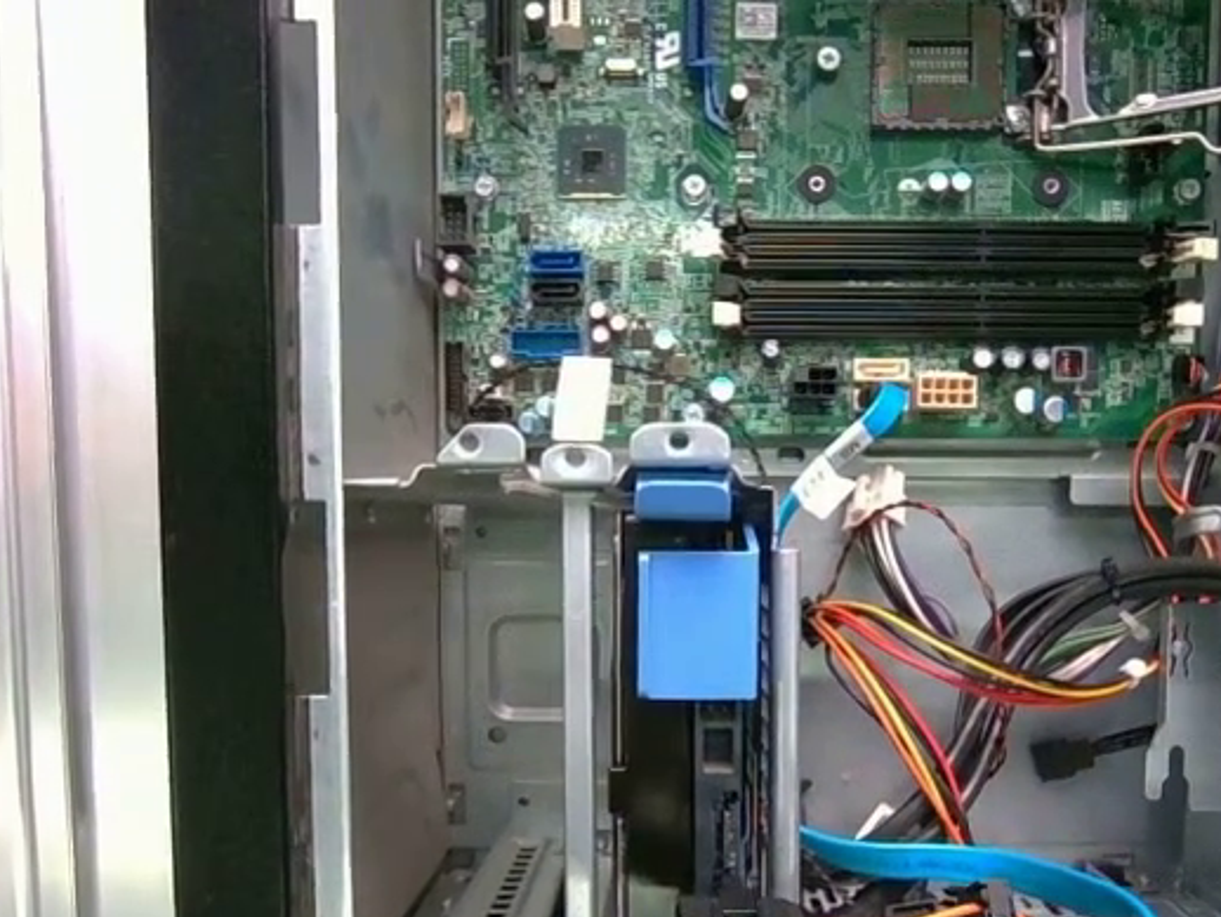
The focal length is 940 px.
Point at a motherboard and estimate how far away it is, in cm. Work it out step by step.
Pixel: (788, 206)
Edge pixels: (439, 221), (1200, 221)
Size in the image = 1200 - 439 = 761 px
Real size ~ 24.1 cm
Depth = focal length * real size / size in the image = 940 * 24.1 / 761 = 29.8 cm
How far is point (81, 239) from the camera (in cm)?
31.2
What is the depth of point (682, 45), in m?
0.292
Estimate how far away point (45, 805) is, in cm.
32.3
